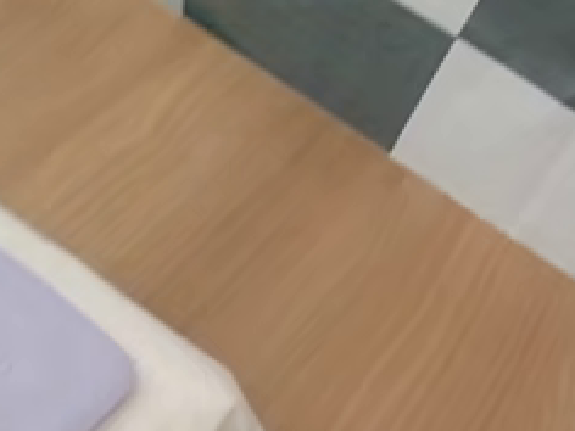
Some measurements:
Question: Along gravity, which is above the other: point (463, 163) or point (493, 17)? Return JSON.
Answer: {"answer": "point (493, 17)"}

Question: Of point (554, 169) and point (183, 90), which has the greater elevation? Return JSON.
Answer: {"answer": "point (554, 169)"}

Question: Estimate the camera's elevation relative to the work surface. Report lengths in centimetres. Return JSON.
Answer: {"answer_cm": 35.4}

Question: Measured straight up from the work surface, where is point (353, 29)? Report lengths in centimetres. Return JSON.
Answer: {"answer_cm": 4.9}

